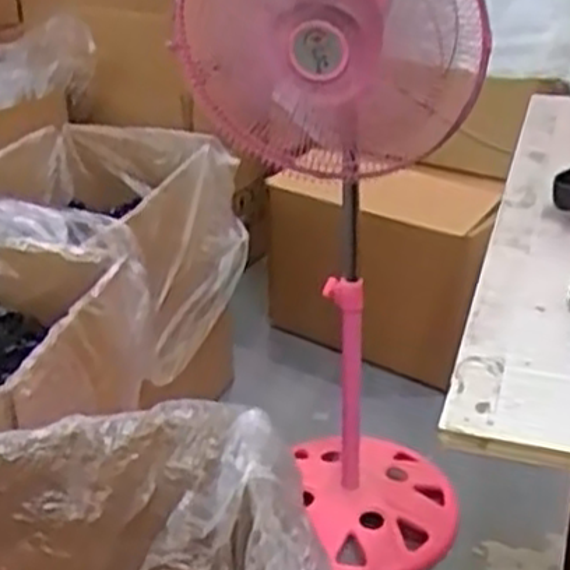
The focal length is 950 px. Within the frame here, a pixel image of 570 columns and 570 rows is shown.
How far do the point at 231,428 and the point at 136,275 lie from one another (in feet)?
1.226

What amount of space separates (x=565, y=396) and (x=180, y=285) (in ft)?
3.481

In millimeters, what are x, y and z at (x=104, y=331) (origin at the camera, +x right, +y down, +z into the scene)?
(-206, 53, 1086)

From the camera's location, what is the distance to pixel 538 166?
0.694 m

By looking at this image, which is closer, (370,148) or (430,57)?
(430,57)

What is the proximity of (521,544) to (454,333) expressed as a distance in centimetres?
37.7

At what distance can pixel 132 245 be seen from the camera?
1.215 m

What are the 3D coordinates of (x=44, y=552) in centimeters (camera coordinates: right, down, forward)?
(-21.7, 24.0, 86.5)

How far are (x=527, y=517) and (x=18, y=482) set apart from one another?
3.140 feet

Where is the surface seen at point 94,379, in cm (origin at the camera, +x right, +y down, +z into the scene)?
(-20.7, 10.2, 104.1)

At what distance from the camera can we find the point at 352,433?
1.364 metres

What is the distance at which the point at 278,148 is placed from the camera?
1.138 m

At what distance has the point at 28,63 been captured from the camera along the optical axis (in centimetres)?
178.8

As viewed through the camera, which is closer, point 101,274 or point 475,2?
point 475,2

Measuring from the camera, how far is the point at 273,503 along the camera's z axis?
772mm

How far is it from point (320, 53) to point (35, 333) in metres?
0.518

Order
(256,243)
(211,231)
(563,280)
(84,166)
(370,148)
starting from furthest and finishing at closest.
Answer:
(256,243) → (84,166) → (211,231) → (370,148) → (563,280)

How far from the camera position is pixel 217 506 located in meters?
0.811

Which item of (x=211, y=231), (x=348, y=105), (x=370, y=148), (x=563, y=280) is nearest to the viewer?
(x=563, y=280)

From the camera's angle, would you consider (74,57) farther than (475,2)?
Yes

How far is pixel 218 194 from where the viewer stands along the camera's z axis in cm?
151.2

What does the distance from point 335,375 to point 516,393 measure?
4.131 ft

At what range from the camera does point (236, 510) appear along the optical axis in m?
0.820
